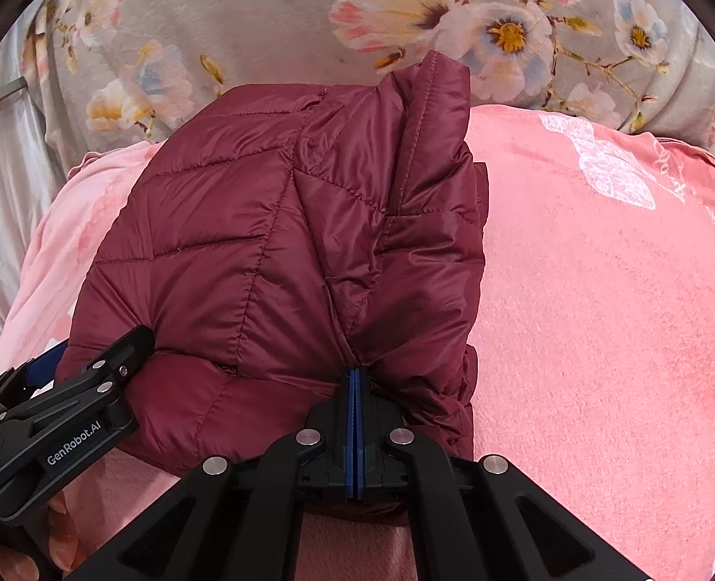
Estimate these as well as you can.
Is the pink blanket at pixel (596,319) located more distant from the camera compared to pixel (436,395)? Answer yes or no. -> yes
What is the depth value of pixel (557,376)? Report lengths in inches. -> 4.6in
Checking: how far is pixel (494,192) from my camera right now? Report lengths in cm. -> 23.6cm
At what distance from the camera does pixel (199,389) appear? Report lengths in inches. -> 4.0in
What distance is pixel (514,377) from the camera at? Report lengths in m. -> 0.121m
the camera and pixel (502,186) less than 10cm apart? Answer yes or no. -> no
